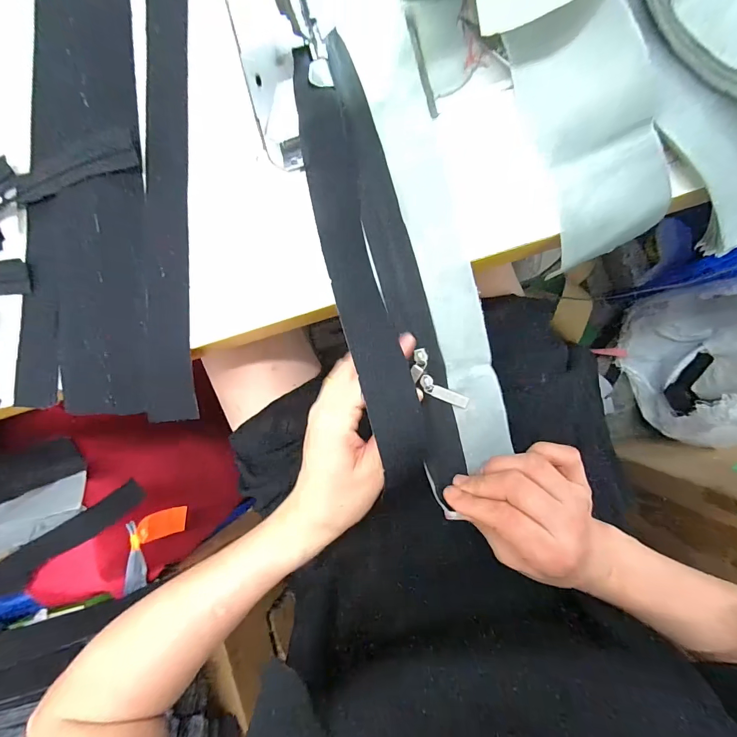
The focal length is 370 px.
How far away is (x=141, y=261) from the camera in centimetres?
31.2

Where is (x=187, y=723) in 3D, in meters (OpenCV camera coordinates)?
(-0.211, 0.415, 0.428)

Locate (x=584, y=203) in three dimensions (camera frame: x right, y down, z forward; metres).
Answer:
(0.156, -0.119, 0.265)

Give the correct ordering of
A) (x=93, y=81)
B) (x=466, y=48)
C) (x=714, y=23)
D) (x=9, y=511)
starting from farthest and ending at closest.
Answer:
1. (x=9, y=511)
2. (x=93, y=81)
3. (x=466, y=48)
4. (x=714, y=23)

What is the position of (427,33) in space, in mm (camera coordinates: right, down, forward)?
(47, -265, 290)

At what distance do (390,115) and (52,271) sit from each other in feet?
1.04

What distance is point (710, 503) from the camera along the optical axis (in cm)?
48.3

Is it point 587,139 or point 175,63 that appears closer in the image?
point 587,139

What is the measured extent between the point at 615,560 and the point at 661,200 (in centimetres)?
26.9

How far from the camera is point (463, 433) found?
11.66 inches

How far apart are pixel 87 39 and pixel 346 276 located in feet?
1.05

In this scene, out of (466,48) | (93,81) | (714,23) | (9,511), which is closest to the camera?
(714,23)

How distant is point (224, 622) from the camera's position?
258mm

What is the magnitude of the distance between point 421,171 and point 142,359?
0.28 m

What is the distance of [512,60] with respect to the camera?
0.27 metres

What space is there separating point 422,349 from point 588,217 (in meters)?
0.15

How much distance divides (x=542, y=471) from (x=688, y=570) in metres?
0.15

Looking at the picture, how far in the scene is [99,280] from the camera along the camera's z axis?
1.020 feet

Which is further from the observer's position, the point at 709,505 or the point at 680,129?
the point at 709,505

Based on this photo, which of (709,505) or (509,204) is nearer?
(509,204)

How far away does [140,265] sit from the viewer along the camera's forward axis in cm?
31.1

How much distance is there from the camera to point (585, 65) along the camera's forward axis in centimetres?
24.7

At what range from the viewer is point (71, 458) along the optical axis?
479 millimetres
